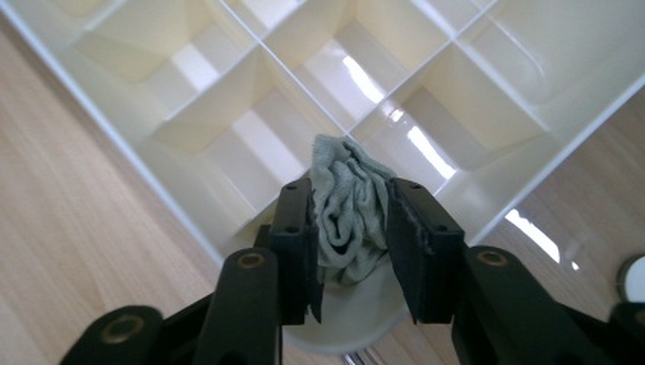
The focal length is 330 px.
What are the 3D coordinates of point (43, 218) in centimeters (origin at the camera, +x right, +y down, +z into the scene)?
(-16.1, 2.1, 19.0)

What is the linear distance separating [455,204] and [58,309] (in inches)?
8.78

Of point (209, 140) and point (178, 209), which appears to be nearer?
point (178, 209)

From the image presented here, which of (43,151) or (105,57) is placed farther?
(43,151)

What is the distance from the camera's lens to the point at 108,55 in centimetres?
16.5

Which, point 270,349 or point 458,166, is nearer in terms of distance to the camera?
point 270,349

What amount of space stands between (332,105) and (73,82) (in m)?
0.119

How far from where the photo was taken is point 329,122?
17.0 cm

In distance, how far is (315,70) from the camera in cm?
19.2

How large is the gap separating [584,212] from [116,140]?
228 mm

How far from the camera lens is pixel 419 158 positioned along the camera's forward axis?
0.607 ft

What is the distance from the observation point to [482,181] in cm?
15.9

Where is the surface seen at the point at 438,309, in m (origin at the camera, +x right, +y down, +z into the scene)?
(0.025, 0.028, 0.072)

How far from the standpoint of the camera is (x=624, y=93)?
0.368 ft

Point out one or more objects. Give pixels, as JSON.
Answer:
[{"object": "cloth", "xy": [349, 172]}]

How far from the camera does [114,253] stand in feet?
0.610

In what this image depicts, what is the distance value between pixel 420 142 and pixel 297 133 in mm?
70

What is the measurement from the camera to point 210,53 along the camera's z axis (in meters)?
0.196
